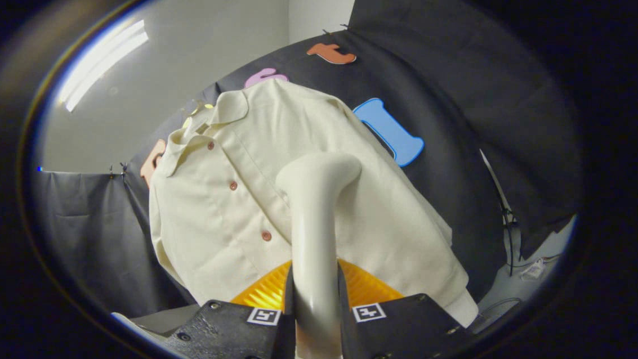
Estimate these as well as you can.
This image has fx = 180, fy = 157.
### How far would I have to move to get from the point at <181, 133> to the point at <357, 63> in a straight line (centimeters)?
82.1 centimetres

### please estimate depth for the point at <398, 86>
I need it in centimeters.
63.5 centimetres

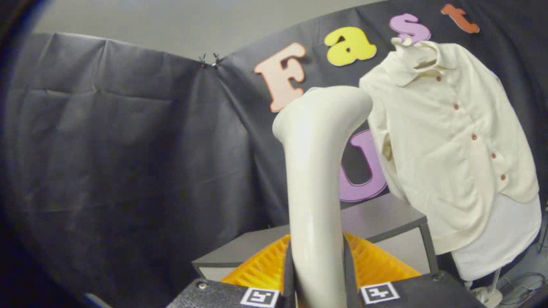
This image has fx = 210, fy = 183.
### How far would I have to move to get from the point at <402, 248> to the point at <257, 25> in a straight line (centimeters)?
262.5 centimetres

### please estimate depth for the point at <257, 25>
I need it in centimeters.
204.9 centimetres

